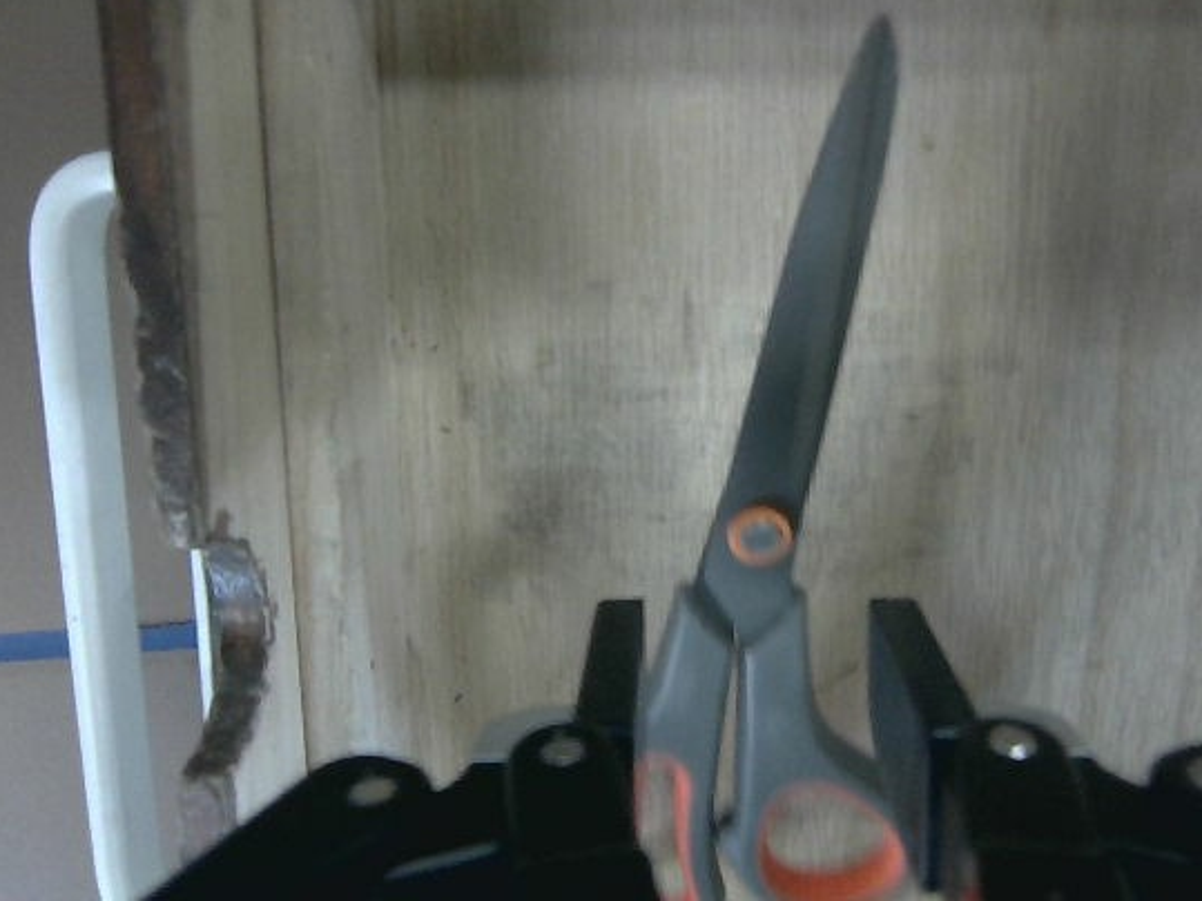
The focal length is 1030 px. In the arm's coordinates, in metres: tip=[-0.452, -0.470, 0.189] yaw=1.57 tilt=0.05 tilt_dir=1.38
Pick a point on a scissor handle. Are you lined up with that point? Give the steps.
Scissor handle: pixel (795, 761)
Going straight down, the gripper lands at: (742, 694)
Error right in the picture ~ 0.012 m
Error up in the picture ~ -0.021 m
Picture right, in the arm's axes = (cos(yaw), sin(yaw)) = (cos(1.57), sin(1.57)) = (0.001, 1.000)
Picture up, in the arm's axes = (-sin(yaw), cos(yaw)) = (-1.000, 0.001)
Move = error right * picture right + error up * picture up = 0.012 * (0.001, 1.000) + (-0.021) * (-1.000, 0.001) = (0.021, 0.012) m
Target = tip + move = (-0.452, -0.470) + (0.021, 0.012) = (-0.431, -0.458) m
Distance to move = sqrt(0.021**2 + 0.012**2) = 0.024 m
Lined up (within 0.02 m)? 0.024 >= 0.02, so no
